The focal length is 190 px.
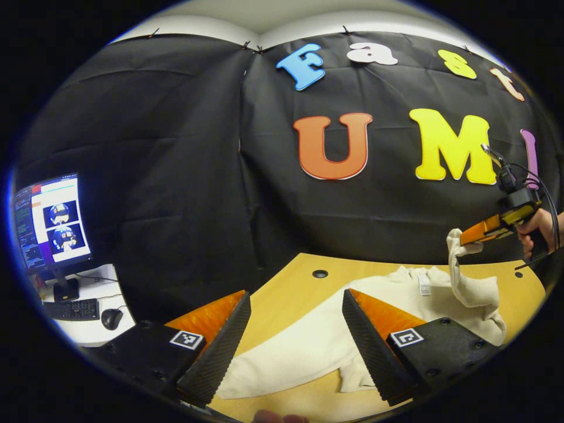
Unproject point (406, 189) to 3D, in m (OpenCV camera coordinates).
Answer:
(0.433, -0.091, 0.549)

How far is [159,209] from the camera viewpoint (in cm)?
61.0

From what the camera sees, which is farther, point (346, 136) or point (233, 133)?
point (233, 133)

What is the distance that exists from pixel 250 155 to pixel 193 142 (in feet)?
0.862

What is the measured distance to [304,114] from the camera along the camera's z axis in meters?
0.678

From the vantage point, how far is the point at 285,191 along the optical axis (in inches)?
30.51

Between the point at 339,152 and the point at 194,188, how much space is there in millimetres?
586

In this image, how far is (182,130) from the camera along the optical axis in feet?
2.024

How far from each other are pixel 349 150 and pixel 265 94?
501mm

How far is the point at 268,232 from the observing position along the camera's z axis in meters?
0.868

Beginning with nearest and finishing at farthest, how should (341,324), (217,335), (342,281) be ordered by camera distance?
(217,335), (341,324), (342,281)

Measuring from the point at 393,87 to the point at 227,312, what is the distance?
0.847 metres

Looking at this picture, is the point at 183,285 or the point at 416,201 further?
the point at 183,285

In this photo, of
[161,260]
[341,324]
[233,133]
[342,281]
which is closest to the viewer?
[341,324]

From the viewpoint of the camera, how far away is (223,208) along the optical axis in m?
0.781

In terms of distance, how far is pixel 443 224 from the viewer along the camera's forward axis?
49.2 cm

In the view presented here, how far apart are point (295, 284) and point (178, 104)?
89.1 cm

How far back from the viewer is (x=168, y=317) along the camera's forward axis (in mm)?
624

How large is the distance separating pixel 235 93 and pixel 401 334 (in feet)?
3.354

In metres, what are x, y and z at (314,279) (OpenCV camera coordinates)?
(0.097, 0.238, 0.535)

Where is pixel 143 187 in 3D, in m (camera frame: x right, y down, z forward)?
(-0.520, -0.102, 0.559)

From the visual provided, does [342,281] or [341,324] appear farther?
[342,281]

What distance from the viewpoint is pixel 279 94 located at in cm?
70.4
